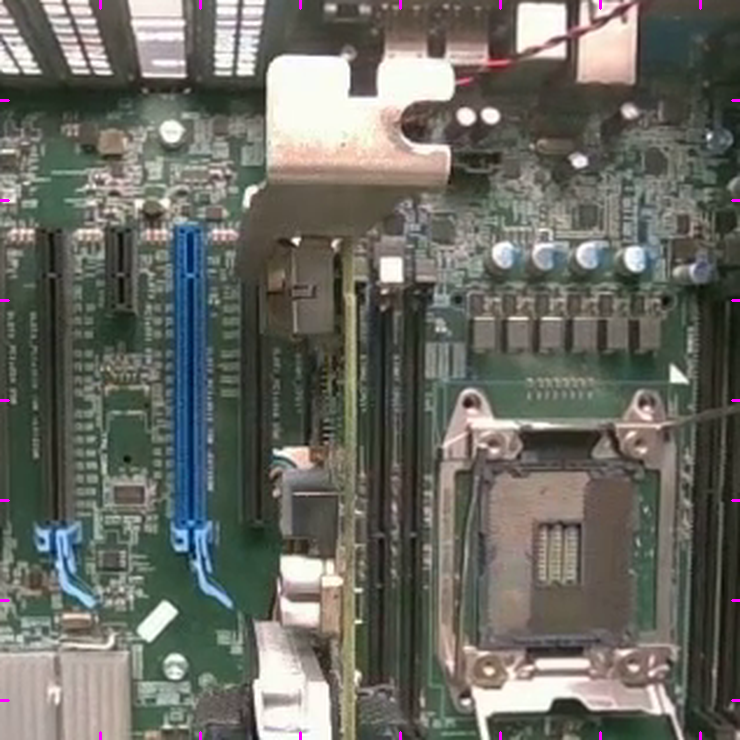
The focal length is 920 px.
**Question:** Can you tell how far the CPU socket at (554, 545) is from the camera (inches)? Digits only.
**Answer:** 11.4

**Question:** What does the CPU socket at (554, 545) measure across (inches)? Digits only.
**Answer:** 3.0

